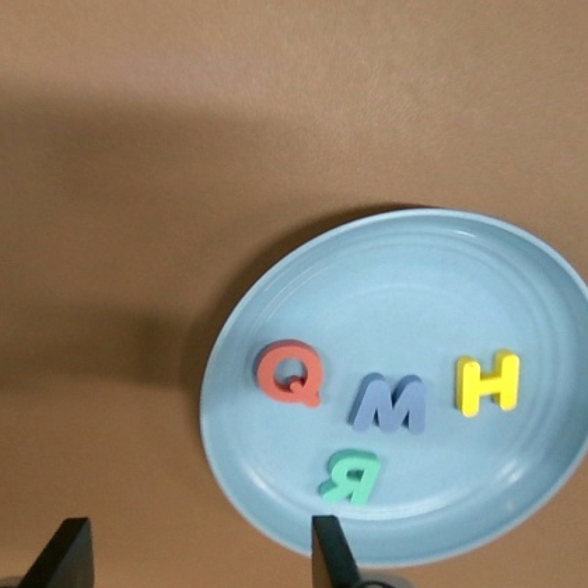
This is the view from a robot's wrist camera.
> How far does the teal letter at (353, 469) sit from the gripper fingertips?
0.15 m
> In the end effector frame, what up/down move lines me up with the blue plate at (396, 294)?
0.07 m up
> if the hand moves 0.19 m straight ahead, does it still fall short of the blue plate at (396, 294)
no
> Is the blue plate at (396, 294) to the gripper's left or to its right?
right
